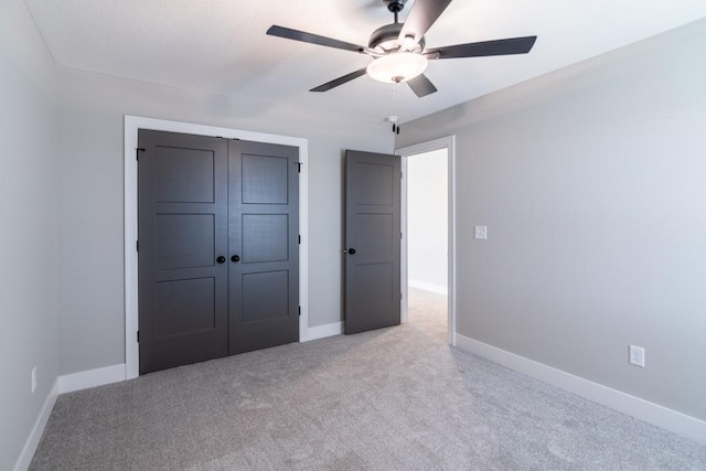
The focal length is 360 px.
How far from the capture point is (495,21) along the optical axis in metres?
2.11

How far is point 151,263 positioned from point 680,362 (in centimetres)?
387

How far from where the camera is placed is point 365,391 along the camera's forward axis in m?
2.70

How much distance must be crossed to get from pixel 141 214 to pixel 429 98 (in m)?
2.80

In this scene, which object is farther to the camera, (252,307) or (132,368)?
(252,307)

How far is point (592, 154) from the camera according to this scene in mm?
2592

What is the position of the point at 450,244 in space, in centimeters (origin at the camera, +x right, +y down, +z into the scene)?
(103, 9, 375)

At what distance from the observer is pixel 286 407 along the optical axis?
8.07 ft

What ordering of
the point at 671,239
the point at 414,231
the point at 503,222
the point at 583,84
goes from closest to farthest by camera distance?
the point at 671,239 < the point at 583,84 < the point at 503,222 < the point at 414,231

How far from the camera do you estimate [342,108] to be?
3775mm

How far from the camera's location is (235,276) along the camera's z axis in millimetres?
3395

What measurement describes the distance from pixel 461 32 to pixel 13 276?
2.83m

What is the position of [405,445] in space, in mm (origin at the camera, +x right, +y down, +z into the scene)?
(303, 1213, 2057)

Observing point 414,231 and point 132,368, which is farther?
point 414,231

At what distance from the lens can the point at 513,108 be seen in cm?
312

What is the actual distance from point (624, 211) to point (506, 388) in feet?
5.08

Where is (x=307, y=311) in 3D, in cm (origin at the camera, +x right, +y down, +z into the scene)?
(-50, 83, 386)

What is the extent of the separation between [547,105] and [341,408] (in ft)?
9.23

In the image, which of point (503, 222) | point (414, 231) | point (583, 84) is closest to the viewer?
point (583, 84)

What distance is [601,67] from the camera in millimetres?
2529

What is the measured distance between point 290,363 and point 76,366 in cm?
165

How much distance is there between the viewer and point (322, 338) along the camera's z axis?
3924 millimetres

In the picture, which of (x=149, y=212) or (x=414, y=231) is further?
(x=414, y=231)
